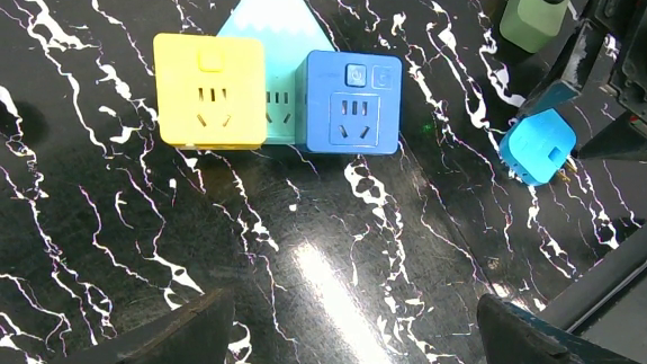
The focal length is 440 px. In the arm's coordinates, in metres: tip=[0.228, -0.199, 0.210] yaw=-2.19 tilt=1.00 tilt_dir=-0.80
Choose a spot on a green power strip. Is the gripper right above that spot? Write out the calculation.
Green power strip: pixel (538, 1)
Spot straight below the gripper: (287, 300)
Offset right in the image ≈ 0.209 m
Offset up in the image ≈ 0.267 m
Image right, in the arm's axes = (cos(yaw), sin(yaw)) = (cos(-2.19), sin(-2.19)) = (-0.580, -0.814)
Image up, in the arm's axes = (-sin(yaw), cos(yaw)) = (0.814, -0.580)
Move = offset right * image right + offset up * image up = 0.209 * (-0.580, -0.814) + 0.267 * (0.814, -0.580) = (0.096, -0.325) m
Goal = tip + move = (0.228, -0.199) + (0.096, -0.325) = (0.324, -0.524) m
Distance to move = sqrt(0.096^2 + (-0.325)^2) = 0.339 m
Lined up (within 0.02 m)? 0.339 >= 0.02, so no
